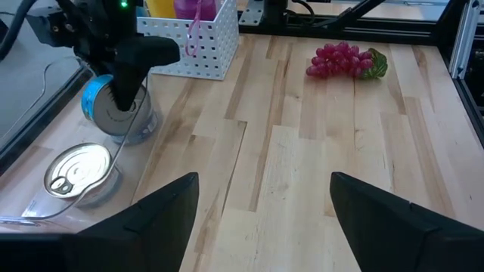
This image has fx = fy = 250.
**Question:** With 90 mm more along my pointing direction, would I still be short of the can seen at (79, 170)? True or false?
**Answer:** True.

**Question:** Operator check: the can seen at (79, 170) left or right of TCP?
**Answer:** Left.

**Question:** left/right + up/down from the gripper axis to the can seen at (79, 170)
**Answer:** Left: 234 mm and down: 98 mm.

